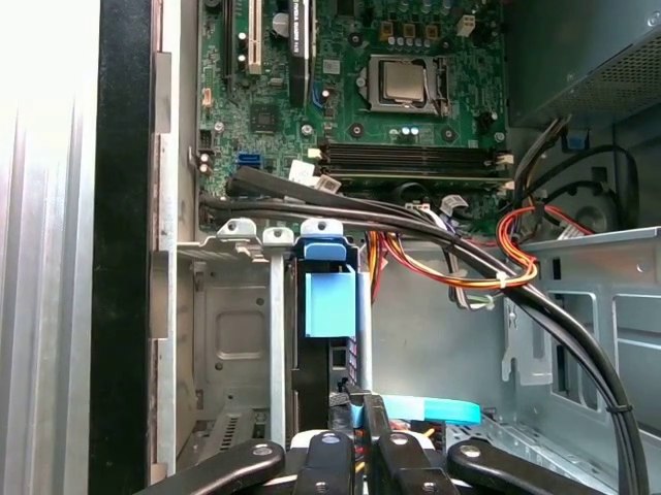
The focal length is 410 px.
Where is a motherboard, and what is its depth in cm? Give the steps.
Pixel: (377, 92)
Edge pixels: (199, 108), (504, 108)
Apparent span = 504 - 199 = 305 px
Physical span ≈ 24.4 cm
Distance from the camera = focal length × physical span / apparent span = 410 × 24.4 / 305 = 32.8 cm
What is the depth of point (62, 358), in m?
0.298
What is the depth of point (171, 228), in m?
0.151
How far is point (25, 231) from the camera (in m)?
0.300
